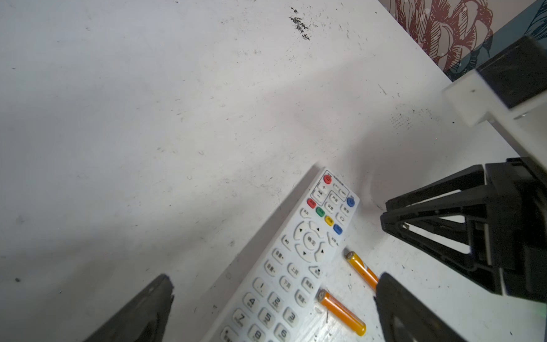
[request] Is it the remote near [298, 265] or the spot at [373, 111] that's closer to the camera?
[reply] remote near [298, 265]
[request] Checking: how far is the spot at [172, 42] from my camera right now? Answer in inches. Round it. Just the number.
[reply] 9
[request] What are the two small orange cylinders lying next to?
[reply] They are lying next to the white remote control.
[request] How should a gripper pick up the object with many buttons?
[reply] Gently by its long sides, avoiding the buttons.
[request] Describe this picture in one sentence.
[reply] A white remote control with colored buttons lies on a white surface near two small orange cylinders, with a black robotic gripper at the right.
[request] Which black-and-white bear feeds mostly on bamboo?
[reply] The giant panda
